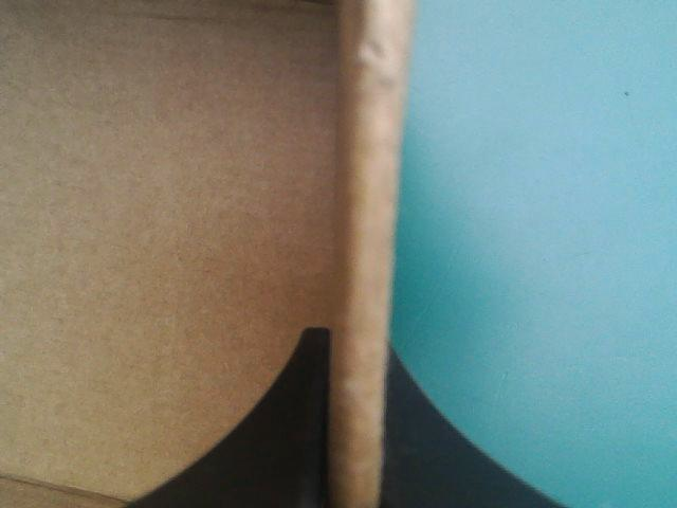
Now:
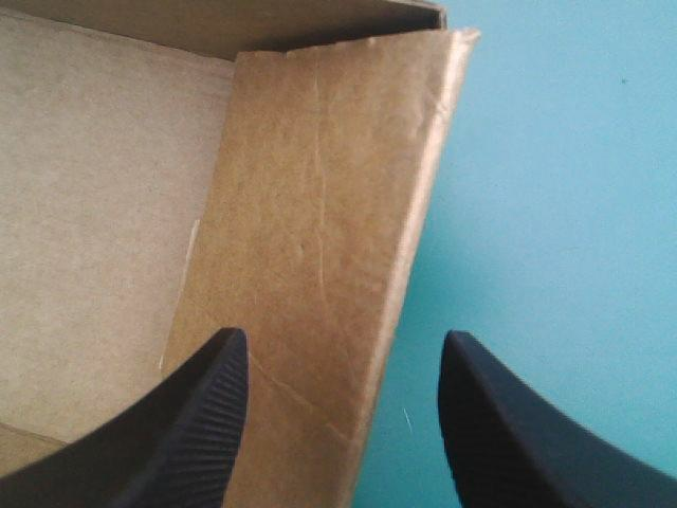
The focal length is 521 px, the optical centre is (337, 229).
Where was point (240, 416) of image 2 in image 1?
on the gripper
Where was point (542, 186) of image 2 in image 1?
[553, 195]
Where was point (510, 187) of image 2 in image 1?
[523, 197]
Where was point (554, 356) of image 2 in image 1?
[575, 356]
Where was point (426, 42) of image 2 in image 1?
moved
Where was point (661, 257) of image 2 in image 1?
[673, 258]
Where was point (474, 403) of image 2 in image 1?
on the gripper
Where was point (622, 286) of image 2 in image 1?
[637, 287]
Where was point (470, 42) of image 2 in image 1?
moved
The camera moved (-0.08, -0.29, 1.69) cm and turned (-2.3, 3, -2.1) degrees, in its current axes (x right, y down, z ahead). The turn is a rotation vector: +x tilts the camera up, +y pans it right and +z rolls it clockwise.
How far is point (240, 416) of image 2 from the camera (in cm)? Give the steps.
In image 1: it moves with the camera, so can't triangulate
Depth ≈ 11.4 cm
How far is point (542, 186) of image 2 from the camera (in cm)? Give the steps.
In image 1: (553, 195)
Lens distortion: small
With the camera's turn undone = (553, 195) rotated by (2.3, -3, 2.1) degrees = (524, 182)
Shift in x = 524 − 542 = -18 px
Pixels from centre = 524 − 337 = 187 px
Depth = (focal length × move right − pixels from centre × move ahead) / shift = (521 × (-0.08) − 187 × 1.69) / (-18) = (-41.68 − 316.03) / (-18) = -357.71 / (-18) = 19.9 cm
